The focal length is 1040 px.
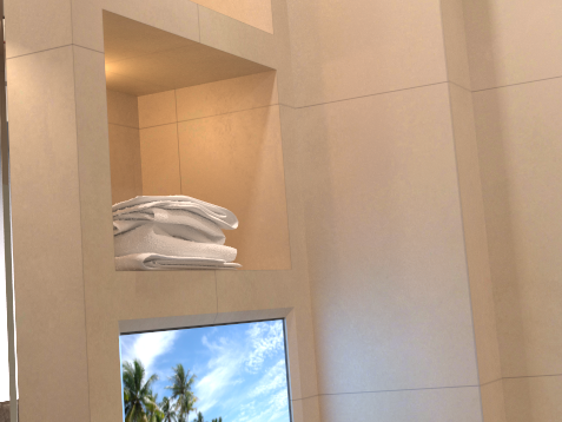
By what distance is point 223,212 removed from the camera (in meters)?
2.12

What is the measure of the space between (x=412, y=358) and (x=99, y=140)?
0.85 metres

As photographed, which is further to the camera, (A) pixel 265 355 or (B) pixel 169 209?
(A) pixel 265 355

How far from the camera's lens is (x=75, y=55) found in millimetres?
1721

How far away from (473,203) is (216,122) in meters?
0.61

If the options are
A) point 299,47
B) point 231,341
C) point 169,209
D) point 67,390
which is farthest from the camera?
point 299,47

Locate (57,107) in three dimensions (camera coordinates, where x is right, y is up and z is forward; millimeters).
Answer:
(-360, 168, 1725)

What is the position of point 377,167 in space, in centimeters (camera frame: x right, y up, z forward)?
(21, 9, 227)

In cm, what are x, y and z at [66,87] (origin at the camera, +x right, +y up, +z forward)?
(-34, 20, 172)

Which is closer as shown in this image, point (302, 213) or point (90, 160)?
point (90, 160)

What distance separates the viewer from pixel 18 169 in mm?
1757

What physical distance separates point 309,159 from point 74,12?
2.53ft

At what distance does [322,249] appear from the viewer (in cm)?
233

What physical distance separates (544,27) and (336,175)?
57 cm

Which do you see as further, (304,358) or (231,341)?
(304,358)

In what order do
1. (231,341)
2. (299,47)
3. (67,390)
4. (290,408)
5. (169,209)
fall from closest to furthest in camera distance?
(67,390) < (169,209) < (231,341) < (290,408) < (299,47)

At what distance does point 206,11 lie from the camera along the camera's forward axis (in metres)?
2.09

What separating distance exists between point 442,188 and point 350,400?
500 mm

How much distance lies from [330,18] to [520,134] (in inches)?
19.8

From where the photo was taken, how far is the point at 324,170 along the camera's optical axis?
234cm

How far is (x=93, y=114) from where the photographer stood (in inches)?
68.6

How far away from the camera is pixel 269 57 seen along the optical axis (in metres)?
2.30

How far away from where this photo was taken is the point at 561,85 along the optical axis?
7.33ft
